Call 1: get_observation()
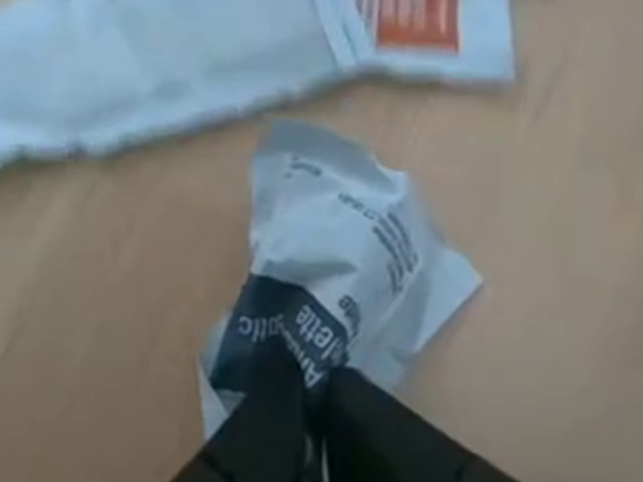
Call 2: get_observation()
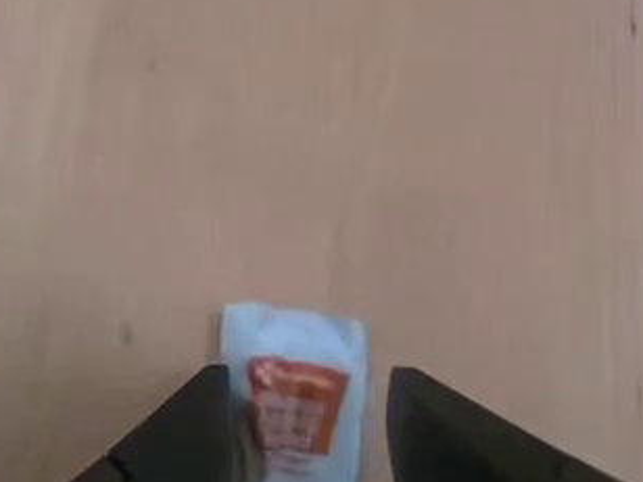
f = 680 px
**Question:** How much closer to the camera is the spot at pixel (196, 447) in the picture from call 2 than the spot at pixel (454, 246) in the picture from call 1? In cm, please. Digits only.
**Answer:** 4.0

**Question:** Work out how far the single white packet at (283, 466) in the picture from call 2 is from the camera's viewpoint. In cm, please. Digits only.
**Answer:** 10.9

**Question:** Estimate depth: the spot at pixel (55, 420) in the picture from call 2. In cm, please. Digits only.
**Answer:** 9.9

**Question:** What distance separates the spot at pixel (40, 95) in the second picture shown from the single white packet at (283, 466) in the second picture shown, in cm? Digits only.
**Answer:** 7.2

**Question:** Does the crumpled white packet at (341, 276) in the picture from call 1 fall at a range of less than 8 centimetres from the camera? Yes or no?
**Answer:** no

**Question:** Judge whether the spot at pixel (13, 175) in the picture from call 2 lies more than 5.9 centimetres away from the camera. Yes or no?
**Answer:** yes

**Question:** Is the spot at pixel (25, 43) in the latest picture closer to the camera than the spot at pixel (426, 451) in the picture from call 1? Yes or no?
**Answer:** no

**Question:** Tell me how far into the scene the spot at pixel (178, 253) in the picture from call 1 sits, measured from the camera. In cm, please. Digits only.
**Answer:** 11.1

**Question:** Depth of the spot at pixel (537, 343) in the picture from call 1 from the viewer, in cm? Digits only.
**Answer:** 11.3

